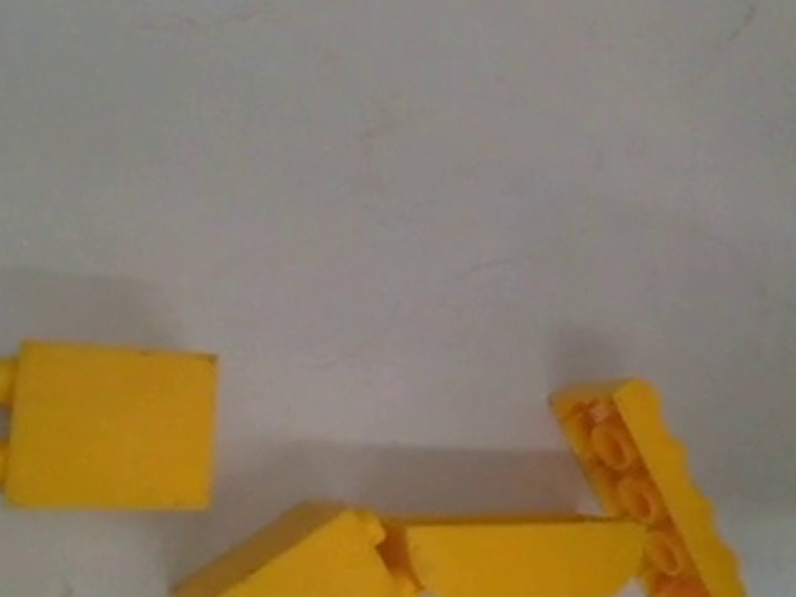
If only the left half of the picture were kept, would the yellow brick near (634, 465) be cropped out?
Yes
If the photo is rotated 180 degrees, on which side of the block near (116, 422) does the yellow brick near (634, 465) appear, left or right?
Left
